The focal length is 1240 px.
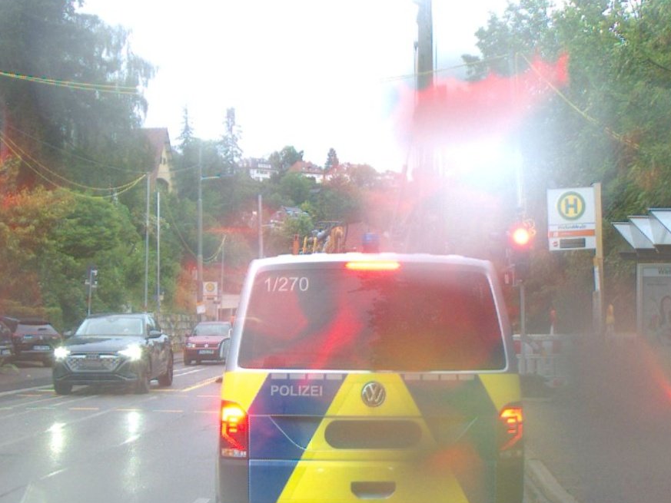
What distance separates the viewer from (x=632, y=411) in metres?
18.9

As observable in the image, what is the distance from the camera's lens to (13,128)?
5168 centimetres

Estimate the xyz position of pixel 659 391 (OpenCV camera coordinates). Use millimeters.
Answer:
(4974, 2054, 18964)

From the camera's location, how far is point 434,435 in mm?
6965

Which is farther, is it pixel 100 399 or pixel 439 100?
pixel 439 100

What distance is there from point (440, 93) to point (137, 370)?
35.0 metres

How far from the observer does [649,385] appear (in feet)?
62.4

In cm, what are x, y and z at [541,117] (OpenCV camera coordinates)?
(548, -339, 3321)

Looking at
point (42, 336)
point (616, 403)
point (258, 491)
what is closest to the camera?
point (258, 491)

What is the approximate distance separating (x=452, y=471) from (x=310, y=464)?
0.80 m

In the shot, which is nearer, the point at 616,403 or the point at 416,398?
the point at 416,398

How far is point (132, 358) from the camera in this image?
25.8 meters

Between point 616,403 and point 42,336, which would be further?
point 42,336

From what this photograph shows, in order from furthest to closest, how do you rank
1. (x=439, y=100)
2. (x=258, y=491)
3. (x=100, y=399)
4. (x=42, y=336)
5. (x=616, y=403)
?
(x=439, y=100) > (x=42, y=336) > (x=100, y=399) > (x=616, y=403) > (x=258, y=491)

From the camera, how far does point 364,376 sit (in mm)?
6955

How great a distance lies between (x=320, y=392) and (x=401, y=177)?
51.1 meters

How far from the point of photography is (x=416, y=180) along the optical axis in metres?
58.3

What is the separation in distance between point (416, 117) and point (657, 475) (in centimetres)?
4755

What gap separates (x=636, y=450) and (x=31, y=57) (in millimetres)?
35709

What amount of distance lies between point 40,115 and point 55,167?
2435mm

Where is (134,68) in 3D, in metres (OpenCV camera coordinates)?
(-10.19, -8.80, 63.58)

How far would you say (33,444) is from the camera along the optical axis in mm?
15452

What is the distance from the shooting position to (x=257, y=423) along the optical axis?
6.90 m
